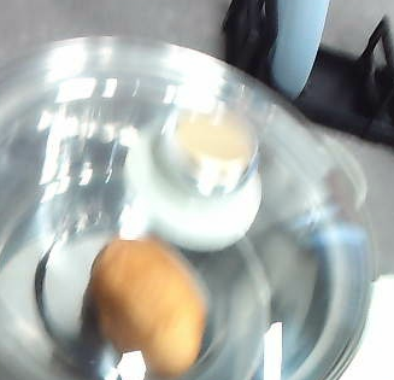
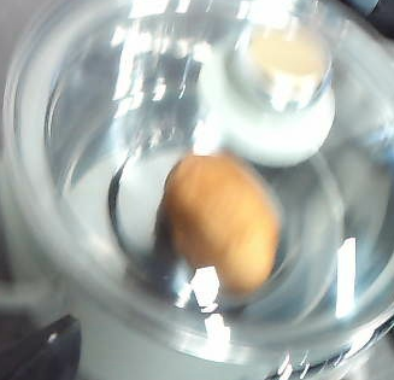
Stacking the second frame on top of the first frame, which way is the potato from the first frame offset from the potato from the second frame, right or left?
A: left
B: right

A

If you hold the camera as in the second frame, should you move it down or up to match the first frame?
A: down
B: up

B

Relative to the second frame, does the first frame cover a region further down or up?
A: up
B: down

A

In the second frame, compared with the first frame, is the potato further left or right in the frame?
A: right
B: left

A

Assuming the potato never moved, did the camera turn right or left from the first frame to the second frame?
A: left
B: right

A

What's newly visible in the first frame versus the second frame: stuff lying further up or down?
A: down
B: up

B

